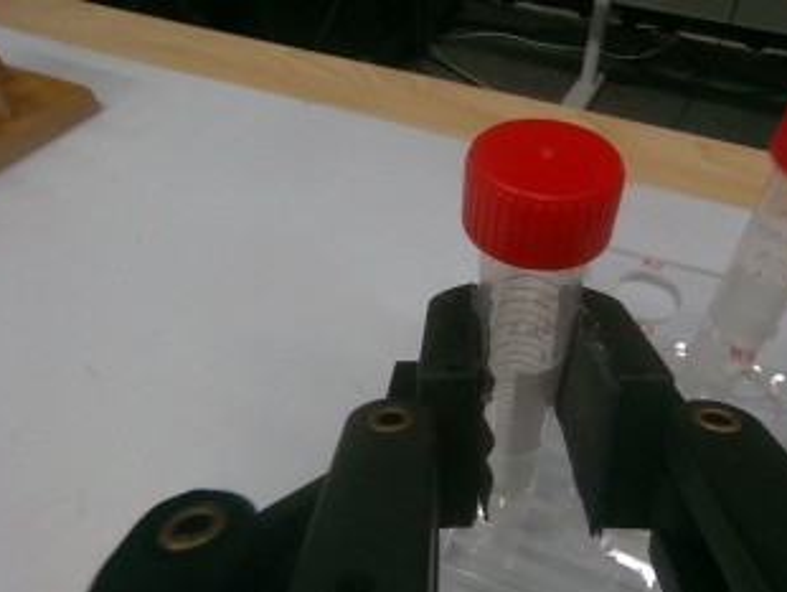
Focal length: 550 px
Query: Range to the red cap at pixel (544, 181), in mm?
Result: 63 millimeters
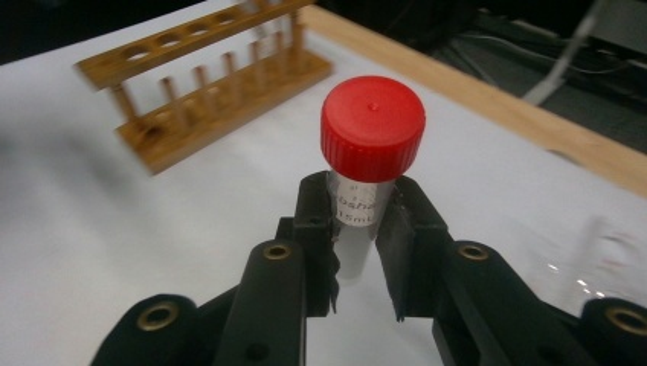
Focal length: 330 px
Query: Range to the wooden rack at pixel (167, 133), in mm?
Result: 314 millimeters
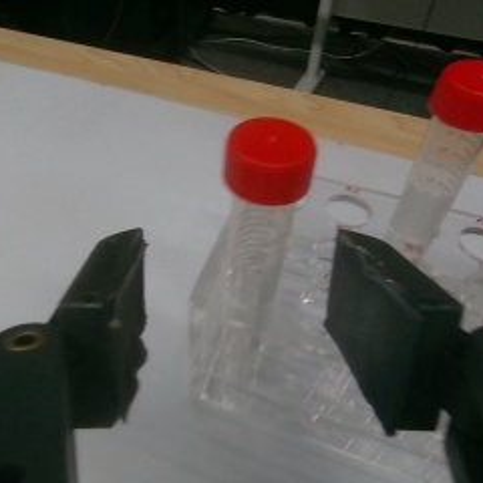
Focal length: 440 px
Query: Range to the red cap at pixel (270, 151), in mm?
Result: 97 millimeters
